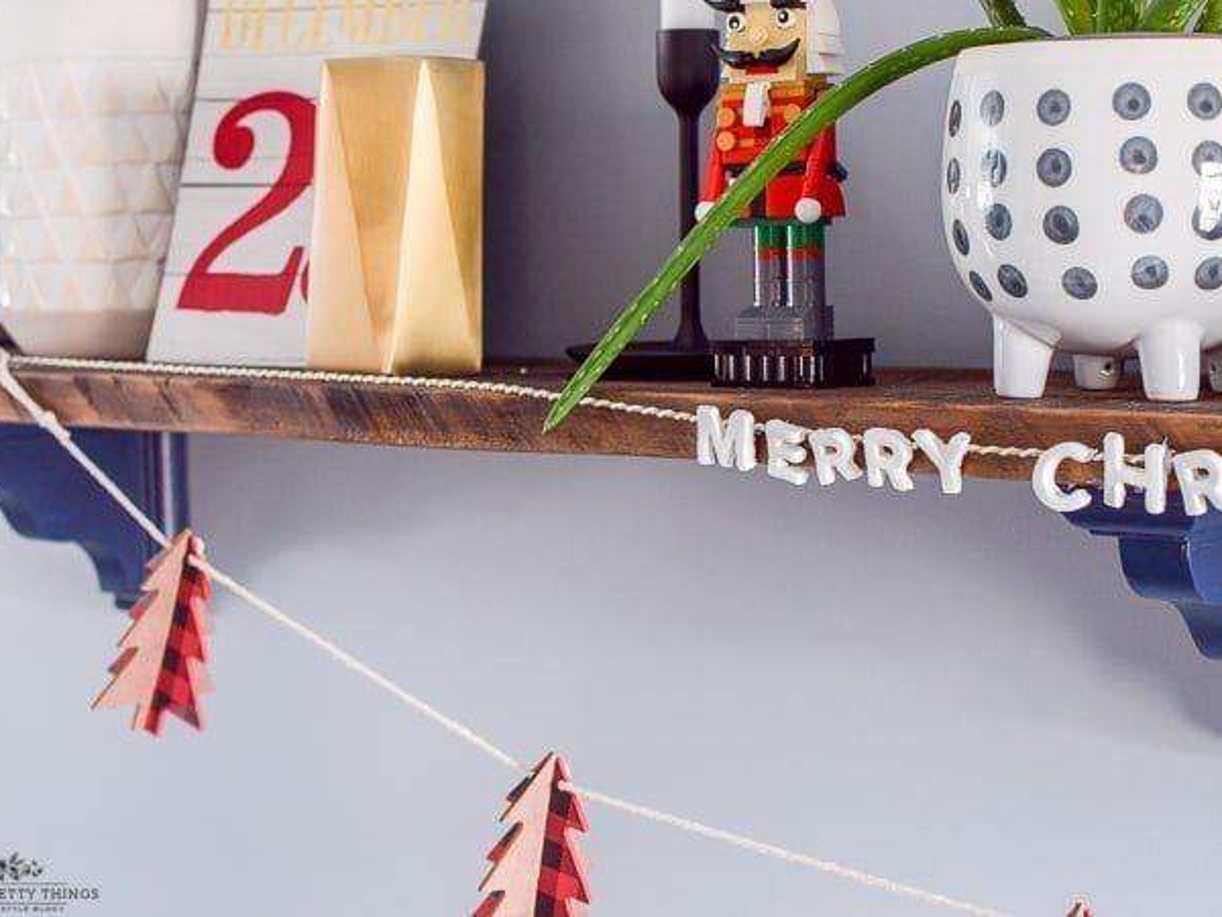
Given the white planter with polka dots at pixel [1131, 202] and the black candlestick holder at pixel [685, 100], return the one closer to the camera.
The white planter with polka dots is closest.

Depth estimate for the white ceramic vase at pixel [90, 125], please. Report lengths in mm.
I'd say 1281 millimetres.

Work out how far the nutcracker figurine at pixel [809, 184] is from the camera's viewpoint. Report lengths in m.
Estimated at 1.082 metres.

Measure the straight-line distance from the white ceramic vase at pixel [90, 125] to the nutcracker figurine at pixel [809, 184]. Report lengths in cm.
My estimate is 37.4 centimetres.

